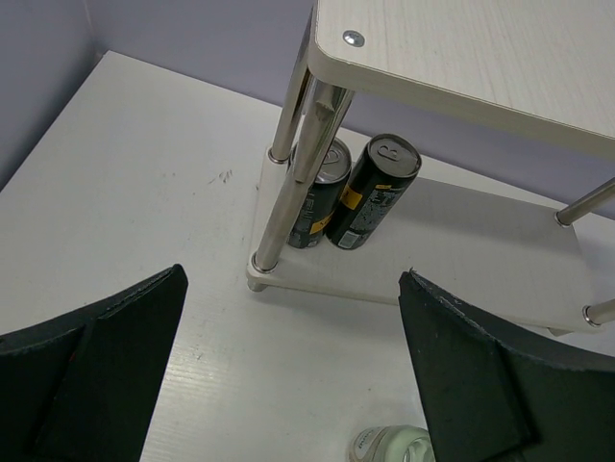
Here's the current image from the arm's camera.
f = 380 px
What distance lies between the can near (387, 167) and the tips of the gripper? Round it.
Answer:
My estimate: 23 centimetres.
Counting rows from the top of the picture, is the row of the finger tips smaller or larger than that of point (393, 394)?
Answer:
The row number is smaller for the finger tips.
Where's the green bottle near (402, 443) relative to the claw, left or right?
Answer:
From what I can see, right.
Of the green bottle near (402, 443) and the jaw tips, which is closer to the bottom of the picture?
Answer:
The green bottle near (402, 443) is closer to the bottom edge than the jaw tips.
